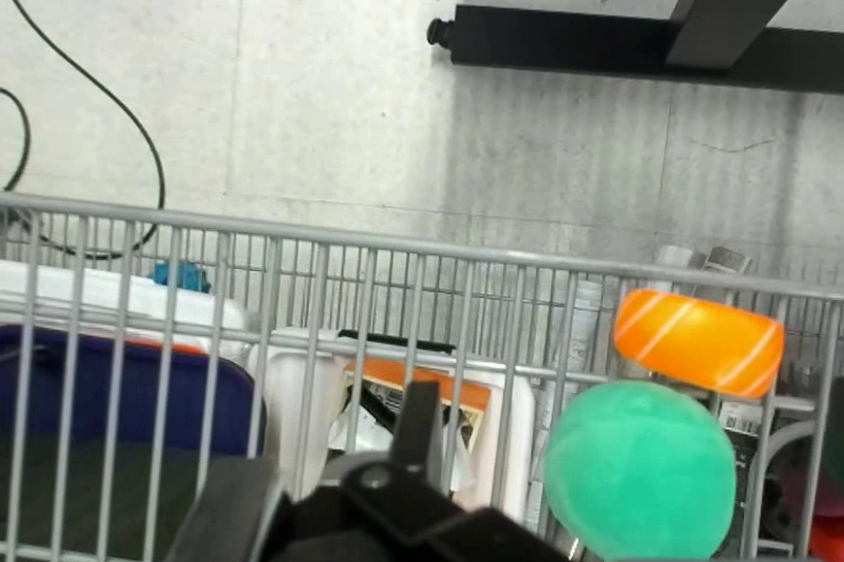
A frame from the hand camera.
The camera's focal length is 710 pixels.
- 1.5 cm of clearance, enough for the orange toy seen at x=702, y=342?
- No
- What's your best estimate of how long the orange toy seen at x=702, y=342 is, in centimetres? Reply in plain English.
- 5.8 cm.
